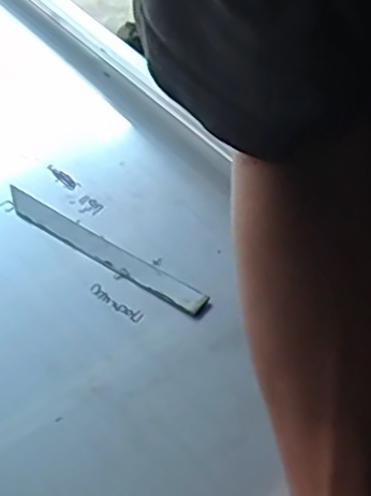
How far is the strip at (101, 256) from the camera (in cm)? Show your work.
Edge pixels: (11, 199), (206, 309)
Physical size ~ 18.3 cm
Apparent size = sqrt((206 - 11)**2 + (309 - 199)**2) = 224 px
Focal length ~ 710 px
Distance from the camera = focal length * physical size / apparent size = 710 * 18.3 / 224 = 58.0 cm
